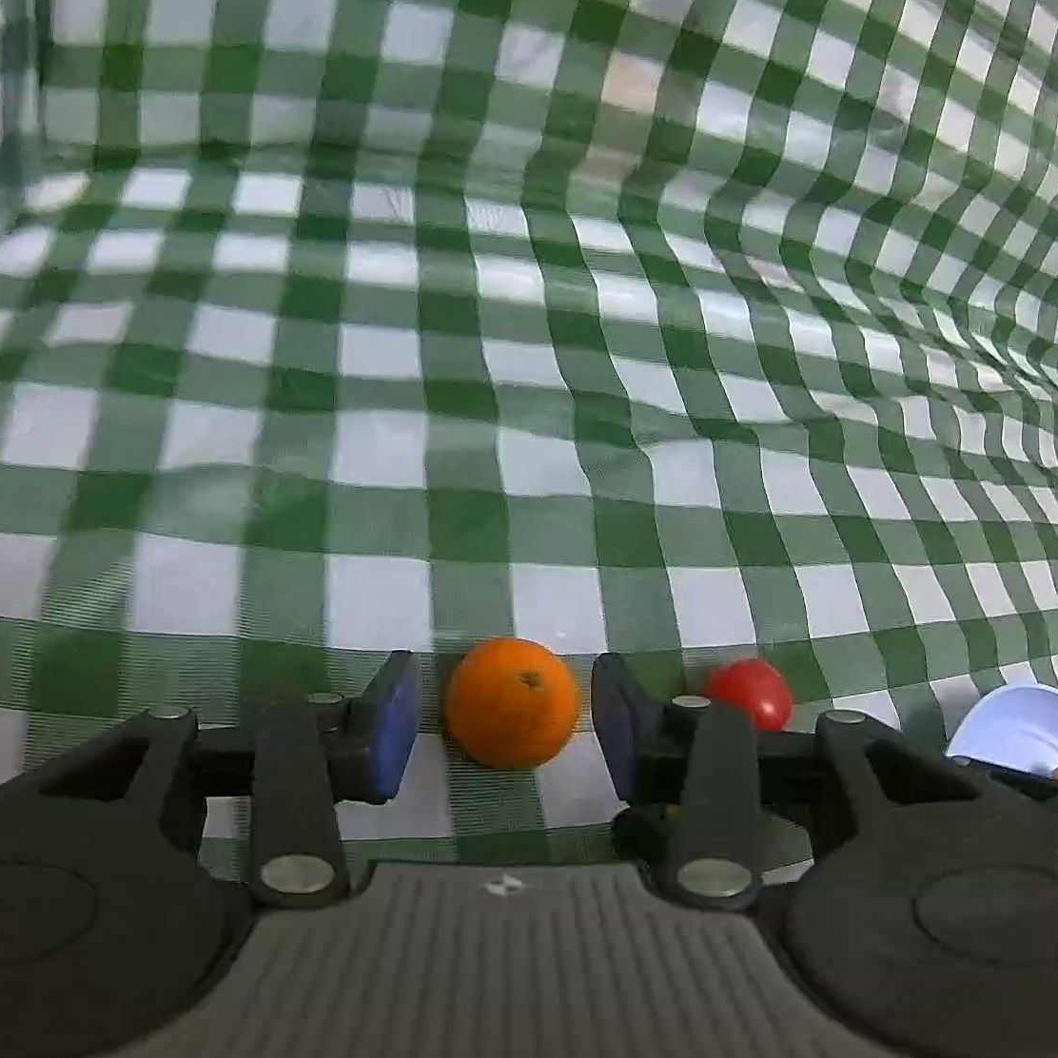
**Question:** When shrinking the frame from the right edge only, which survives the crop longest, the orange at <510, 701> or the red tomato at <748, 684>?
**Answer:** the orange

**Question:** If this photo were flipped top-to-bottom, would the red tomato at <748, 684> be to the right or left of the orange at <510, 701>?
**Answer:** right

